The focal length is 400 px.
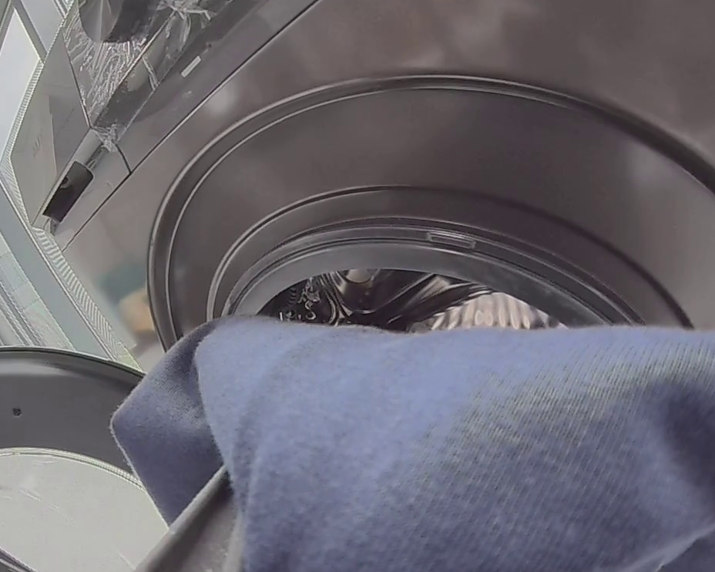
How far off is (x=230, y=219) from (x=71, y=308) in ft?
8.39

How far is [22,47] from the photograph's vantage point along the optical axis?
3.938ft

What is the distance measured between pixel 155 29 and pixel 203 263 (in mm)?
155

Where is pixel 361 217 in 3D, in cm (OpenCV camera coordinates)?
(0.2, -3.3, 19.5)

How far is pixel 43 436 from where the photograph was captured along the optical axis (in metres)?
0.27

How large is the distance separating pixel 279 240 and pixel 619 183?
6.66 inches

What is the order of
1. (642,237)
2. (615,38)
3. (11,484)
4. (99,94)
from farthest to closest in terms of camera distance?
(11,484) > (99,94) > (642,237) > (615,38)

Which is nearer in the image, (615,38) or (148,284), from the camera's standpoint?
(615,38)

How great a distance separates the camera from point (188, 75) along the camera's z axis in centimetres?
17.0

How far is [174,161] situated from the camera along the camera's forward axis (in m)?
0.21

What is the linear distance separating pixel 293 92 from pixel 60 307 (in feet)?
8.98

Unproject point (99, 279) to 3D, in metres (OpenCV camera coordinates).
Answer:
(-0.245, -0.001, 0.335)

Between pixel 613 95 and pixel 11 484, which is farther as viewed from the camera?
pixel 11 484

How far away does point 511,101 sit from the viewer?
0.440 feet

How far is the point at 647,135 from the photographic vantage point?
0.397ft

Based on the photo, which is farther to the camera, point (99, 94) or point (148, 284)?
point (148, 284)

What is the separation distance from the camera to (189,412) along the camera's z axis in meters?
0.12

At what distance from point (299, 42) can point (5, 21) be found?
2151 mm

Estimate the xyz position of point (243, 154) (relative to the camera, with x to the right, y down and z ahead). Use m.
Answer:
(-0.058, -0.068, 0.193)

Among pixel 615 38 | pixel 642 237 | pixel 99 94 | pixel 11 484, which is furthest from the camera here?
pixel 11 484

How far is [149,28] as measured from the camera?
0.15 meters

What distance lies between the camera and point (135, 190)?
238 millimetres

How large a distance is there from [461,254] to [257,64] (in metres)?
0.12
